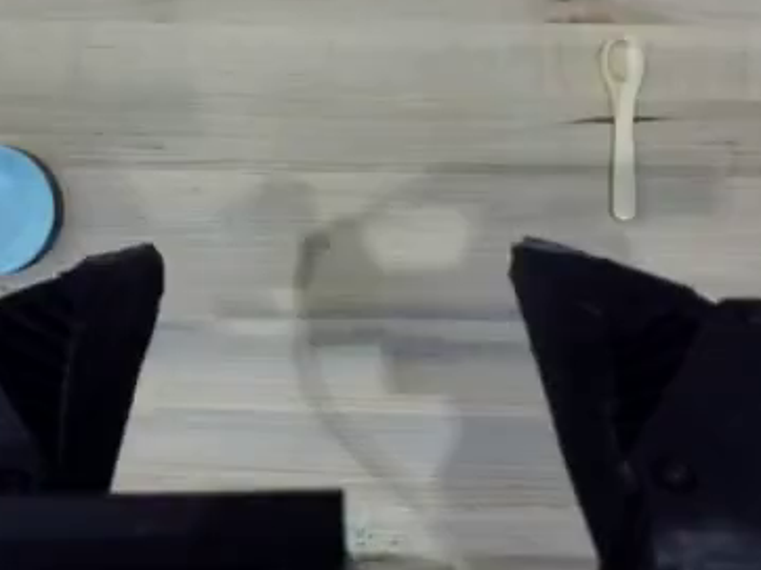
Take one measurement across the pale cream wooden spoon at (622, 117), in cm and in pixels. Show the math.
True span ~ 10.9 cm
Opposite edges: (622, 38), (622, 219)
Span in pixels = 219 - 38 = 181 px
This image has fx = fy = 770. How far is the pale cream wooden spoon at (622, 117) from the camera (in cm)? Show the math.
Distance from the camera = focal length * true span / span in pixels = 770 * 10.9 / 181 = 46.4 cm
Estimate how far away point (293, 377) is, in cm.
46.6
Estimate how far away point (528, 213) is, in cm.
46.3
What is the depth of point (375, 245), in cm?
46.6
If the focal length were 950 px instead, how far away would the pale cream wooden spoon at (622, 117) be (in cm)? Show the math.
Distance from the camera = focal length * true span / span in pixels = 950 * 10.9 / 181 = 57.2 cm
